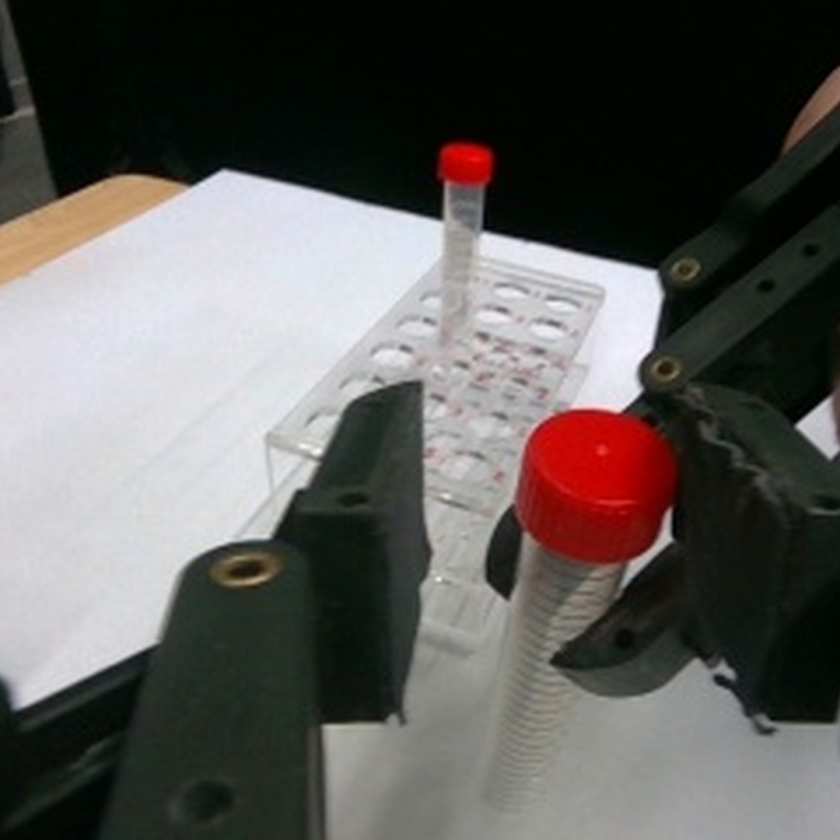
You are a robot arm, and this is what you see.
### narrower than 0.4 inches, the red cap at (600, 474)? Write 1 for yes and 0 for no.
0

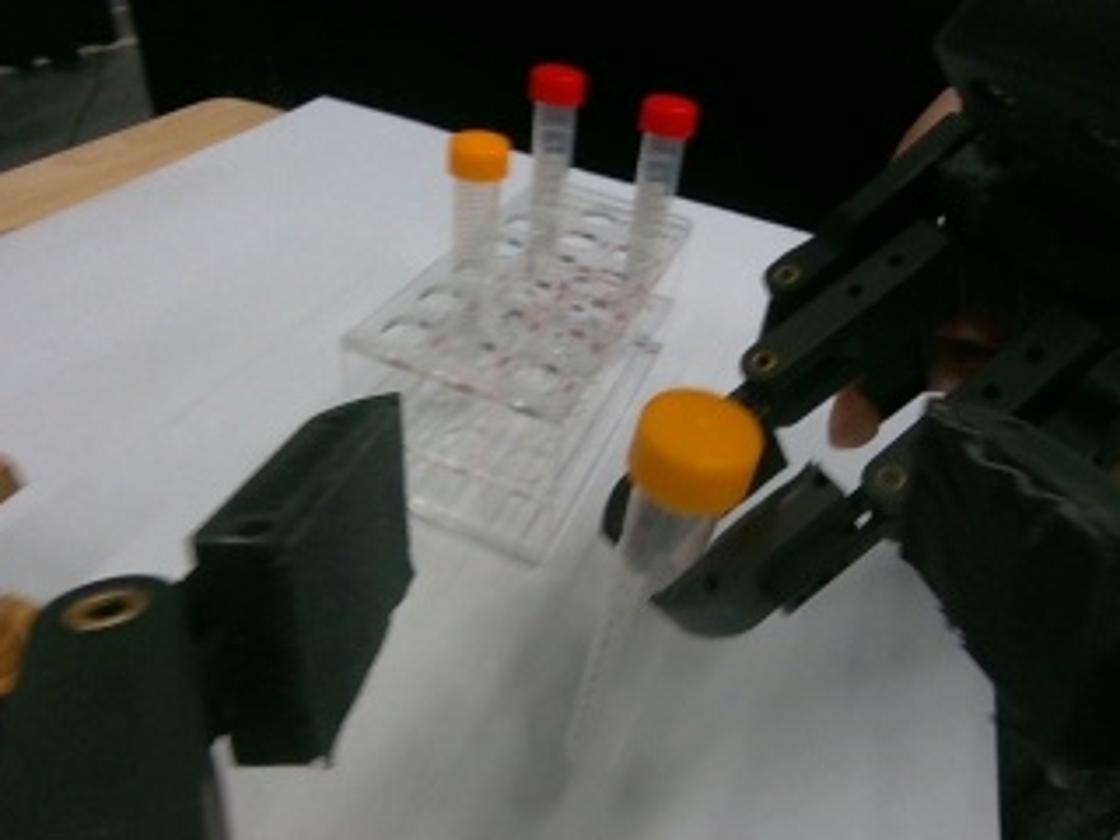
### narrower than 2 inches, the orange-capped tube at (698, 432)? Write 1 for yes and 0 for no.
1

